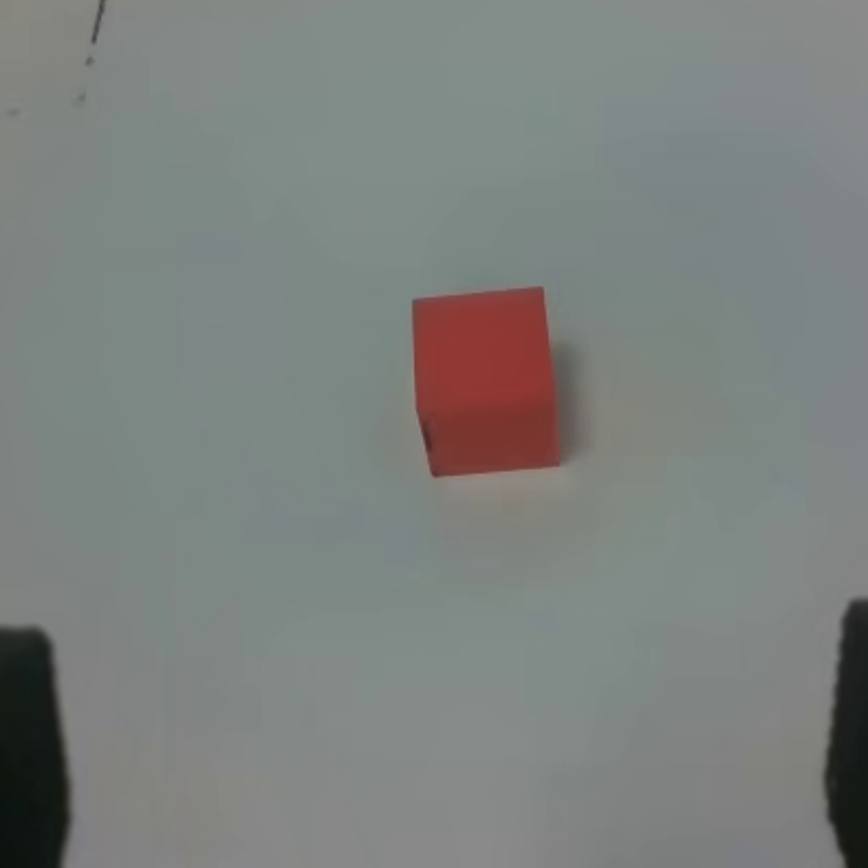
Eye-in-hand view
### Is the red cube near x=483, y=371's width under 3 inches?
yes

